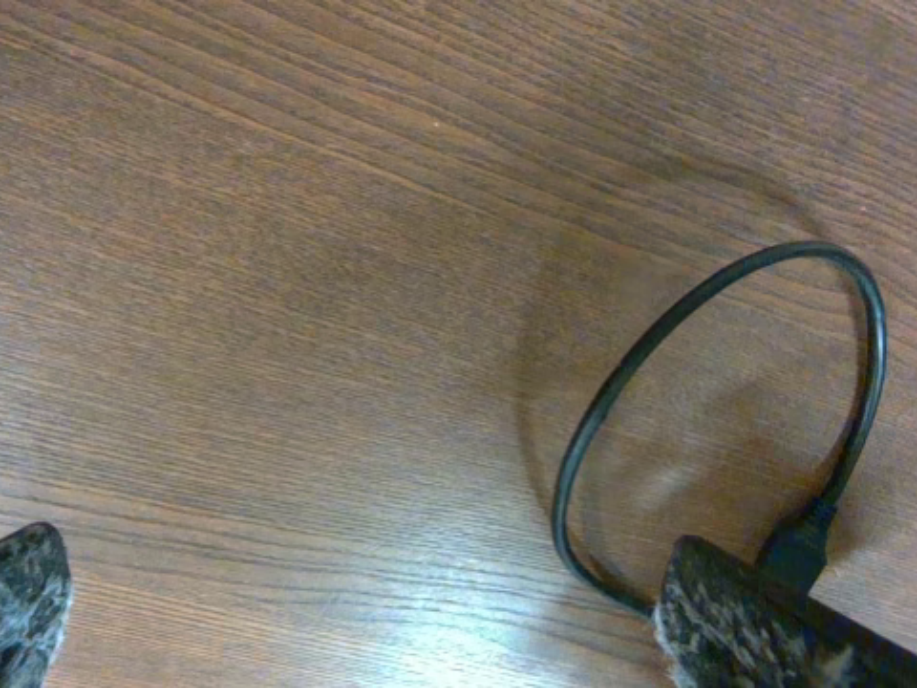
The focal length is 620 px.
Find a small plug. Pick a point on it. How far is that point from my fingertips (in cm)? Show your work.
Where the fingertips would meet: at (372, 564), depth ≈ 9.5 cm
Small plug: at (789, 562), depth ≈ 26.2 cm
Ahead = object depth - fingertip depth = 26.2 - 9.5 = 16.7 cm
Right of the fingertips ≈ 17.6 cm
Down from the fingertips ≈ 5.9 cm
Distance = √(ahead² + right² + down²) = √(16.7² + 17.6² + 5.9²) = 25.0 cm
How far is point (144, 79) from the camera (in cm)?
19.1
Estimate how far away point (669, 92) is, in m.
0.21
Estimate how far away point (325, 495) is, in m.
0.24
